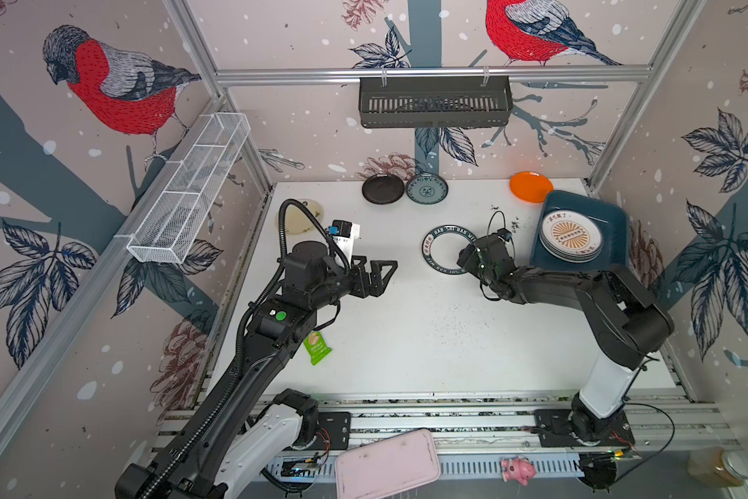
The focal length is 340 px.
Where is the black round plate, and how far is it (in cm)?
(382, 189), 130.2 cm
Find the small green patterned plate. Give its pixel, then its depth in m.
(424, 187), 1.211 m
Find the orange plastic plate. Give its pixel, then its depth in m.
(533, 187), 1.205 m
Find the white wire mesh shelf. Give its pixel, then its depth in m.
(164, 235), 0.706 m
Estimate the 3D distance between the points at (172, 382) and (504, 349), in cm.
79.3
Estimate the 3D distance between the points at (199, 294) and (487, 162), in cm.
96.8
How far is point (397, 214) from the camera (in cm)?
115.6
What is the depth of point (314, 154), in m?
1.169
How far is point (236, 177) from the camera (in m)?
1.095
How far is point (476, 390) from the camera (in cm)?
80.8
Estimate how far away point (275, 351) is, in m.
0.489
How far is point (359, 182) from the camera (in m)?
1.245
